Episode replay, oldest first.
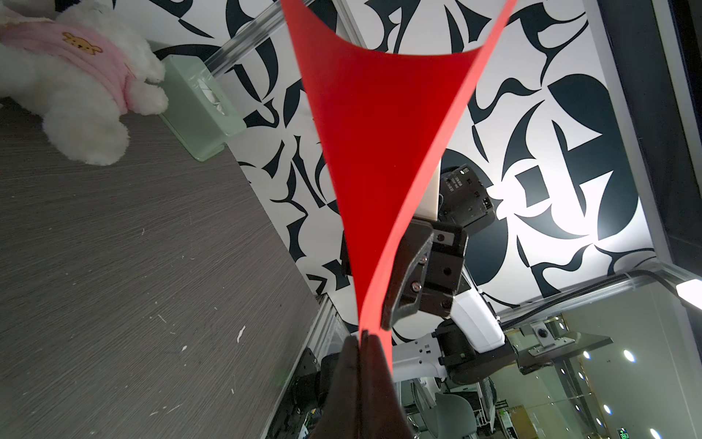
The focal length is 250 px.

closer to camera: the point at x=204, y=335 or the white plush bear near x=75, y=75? The white plush bear near x=75, y=75
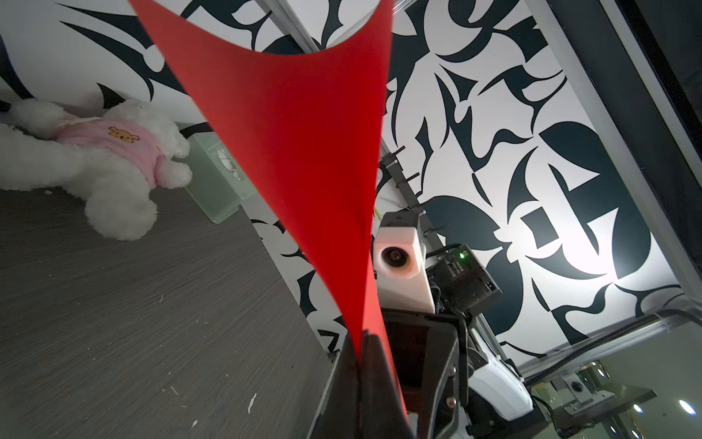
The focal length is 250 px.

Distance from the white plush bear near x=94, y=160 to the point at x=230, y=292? 12.9 inches
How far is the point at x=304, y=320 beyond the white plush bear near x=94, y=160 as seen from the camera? 15.1 inches
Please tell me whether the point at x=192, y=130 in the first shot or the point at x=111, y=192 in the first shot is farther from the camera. The point at x=192, y=130 in the first shot
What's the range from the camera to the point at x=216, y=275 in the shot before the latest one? 19.8 inches
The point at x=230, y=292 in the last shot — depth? 22.0 inches
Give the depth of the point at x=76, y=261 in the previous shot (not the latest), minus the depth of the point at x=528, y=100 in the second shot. -13.3 inches
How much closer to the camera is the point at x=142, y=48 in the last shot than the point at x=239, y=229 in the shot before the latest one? 7.4 inches
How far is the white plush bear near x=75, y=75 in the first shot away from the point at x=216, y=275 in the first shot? 14.0 inches
